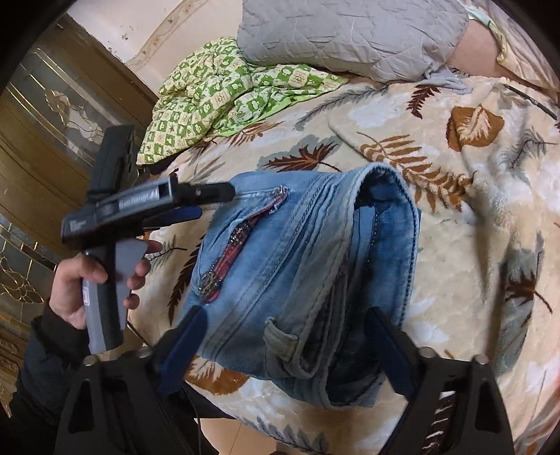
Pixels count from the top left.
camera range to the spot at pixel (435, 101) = 23.0 centimetres
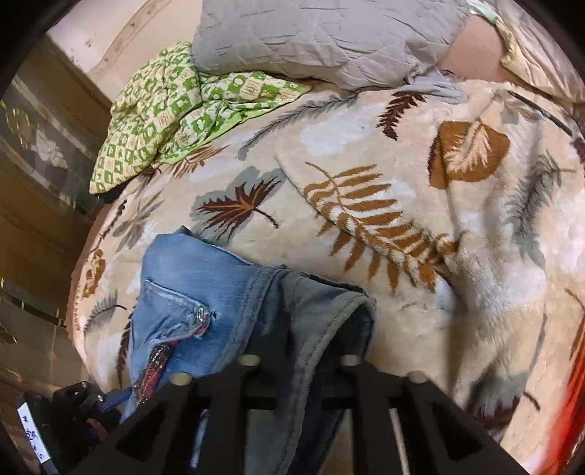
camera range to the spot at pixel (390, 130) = 22.4 centimetres
